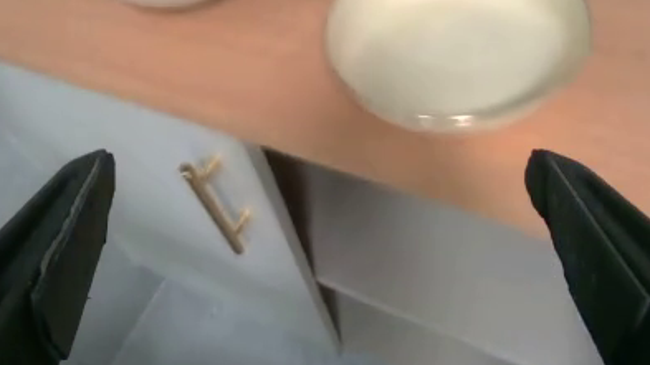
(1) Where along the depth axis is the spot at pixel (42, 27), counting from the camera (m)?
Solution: 0.372 m
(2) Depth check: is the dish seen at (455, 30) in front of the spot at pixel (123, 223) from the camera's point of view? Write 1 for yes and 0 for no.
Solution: 1
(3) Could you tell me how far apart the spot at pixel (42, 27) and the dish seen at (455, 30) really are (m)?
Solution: 0.282 m
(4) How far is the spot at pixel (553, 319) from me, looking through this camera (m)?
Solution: 0.582 m
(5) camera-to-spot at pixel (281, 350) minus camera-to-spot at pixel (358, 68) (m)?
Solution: 0.702 m
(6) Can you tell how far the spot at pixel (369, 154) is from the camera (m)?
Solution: 0.283 m
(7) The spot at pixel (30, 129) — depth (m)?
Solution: 0.596 m
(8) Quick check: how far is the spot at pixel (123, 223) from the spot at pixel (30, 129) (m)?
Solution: 0.235 m
